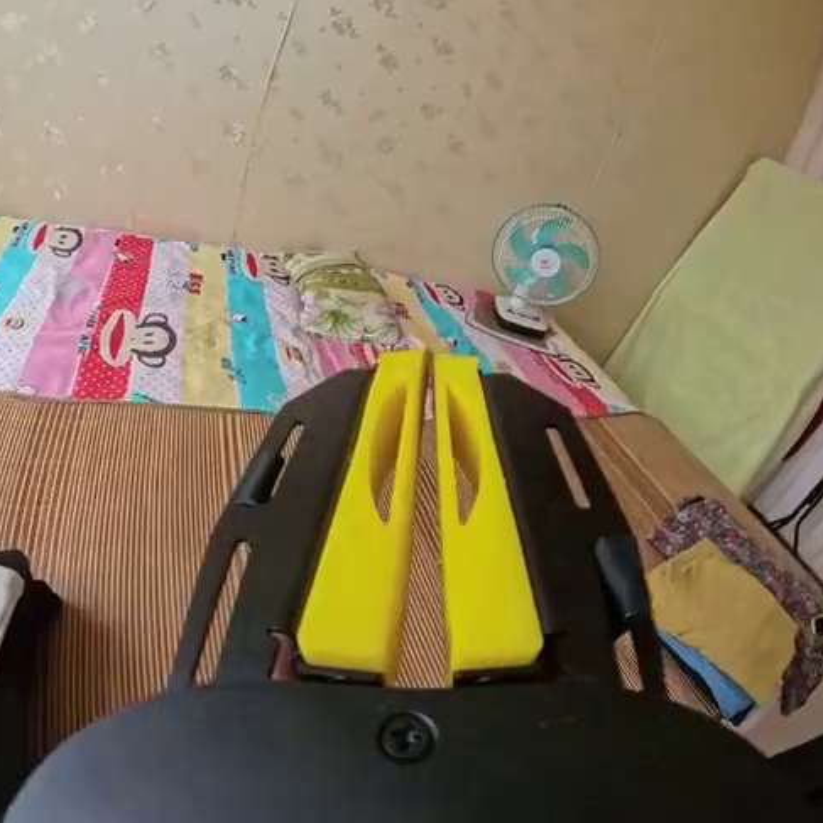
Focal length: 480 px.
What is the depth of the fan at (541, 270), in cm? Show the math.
Physical span ≈ 35.6 cm
Opposite edges: (495, 270), (594, 270)
Span in the image = 594 − 495 = 99 px
Depth = focal length × physical span / span in the image = 480 × 35.6 / 99 = 172.6 cm
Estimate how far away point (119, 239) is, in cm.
125.7
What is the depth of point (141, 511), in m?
0.65
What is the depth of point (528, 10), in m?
1.33
